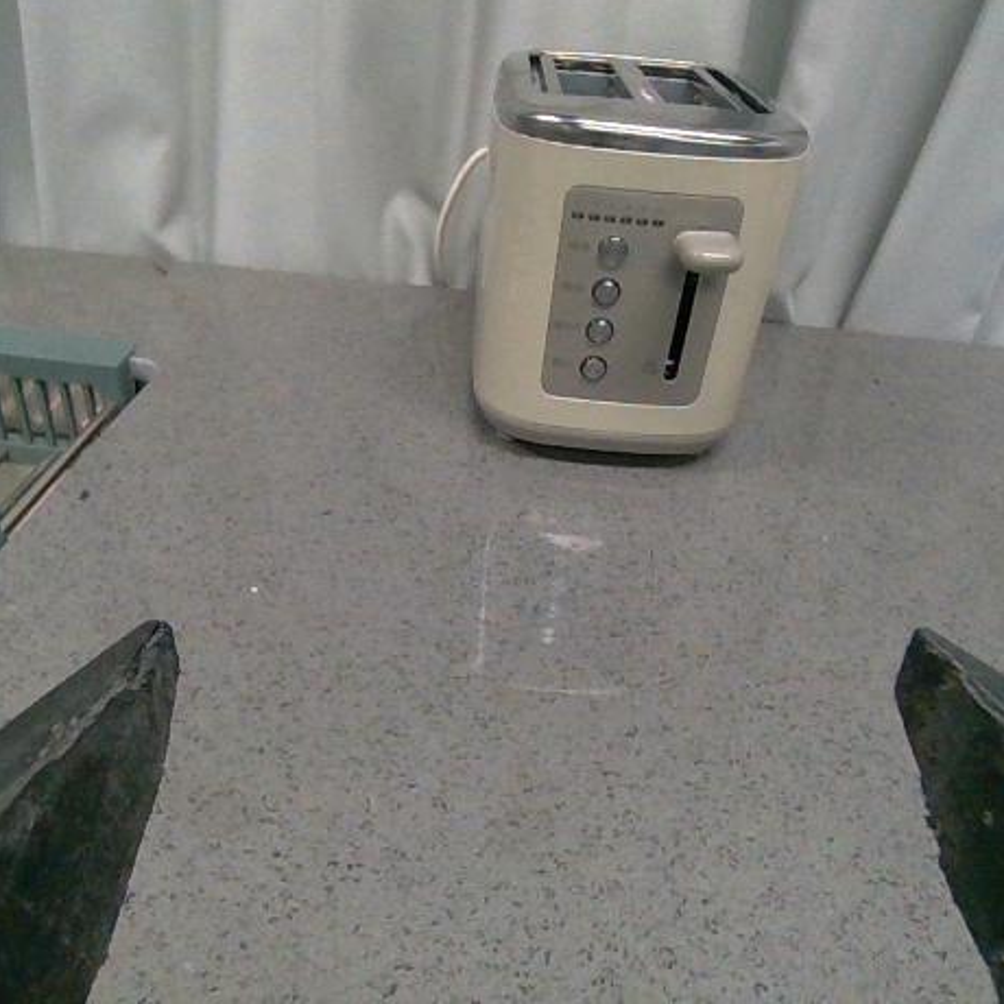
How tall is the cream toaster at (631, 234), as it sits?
Its top is 18.7 cm up.
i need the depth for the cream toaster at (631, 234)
That's 41.3 cm.
